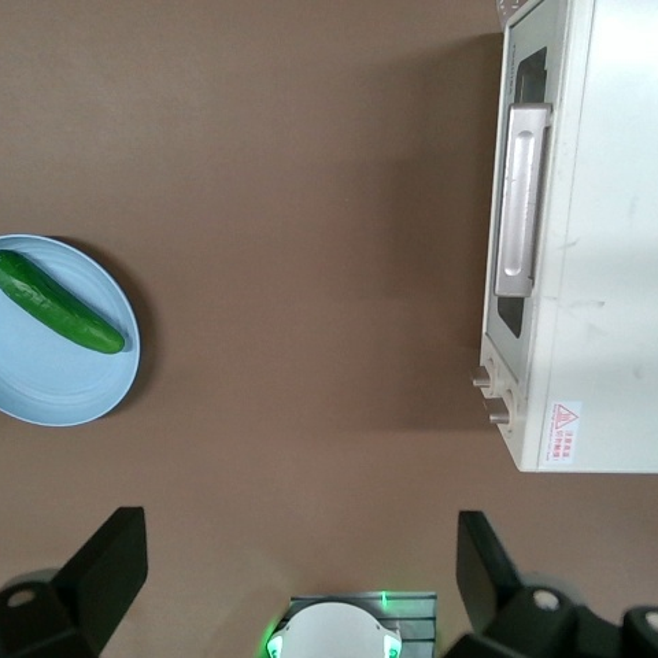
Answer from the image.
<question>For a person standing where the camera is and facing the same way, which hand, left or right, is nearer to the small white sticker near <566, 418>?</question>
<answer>Right</answer>
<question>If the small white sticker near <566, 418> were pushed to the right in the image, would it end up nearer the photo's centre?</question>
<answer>No</answer>
